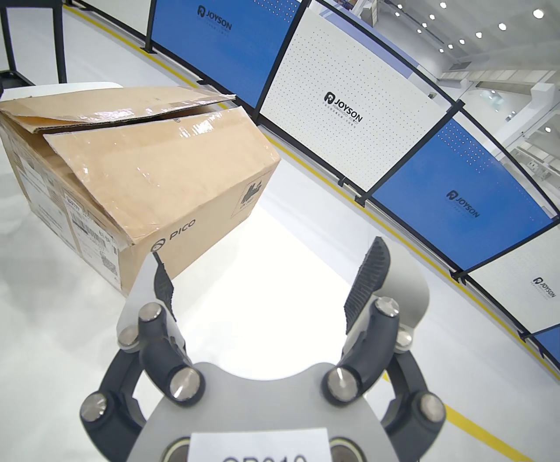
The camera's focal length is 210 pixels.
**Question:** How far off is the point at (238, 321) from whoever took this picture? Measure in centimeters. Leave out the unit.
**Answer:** 34.9

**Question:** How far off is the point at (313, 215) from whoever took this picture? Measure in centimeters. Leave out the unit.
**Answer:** 167.8

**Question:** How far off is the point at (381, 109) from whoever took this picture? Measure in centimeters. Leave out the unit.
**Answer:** 181.0

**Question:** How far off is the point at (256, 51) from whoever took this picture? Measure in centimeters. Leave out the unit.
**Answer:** 185.9

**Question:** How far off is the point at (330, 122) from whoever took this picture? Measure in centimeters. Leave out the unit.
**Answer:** 205.0

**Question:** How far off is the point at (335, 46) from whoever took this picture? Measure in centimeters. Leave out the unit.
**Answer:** 168.2

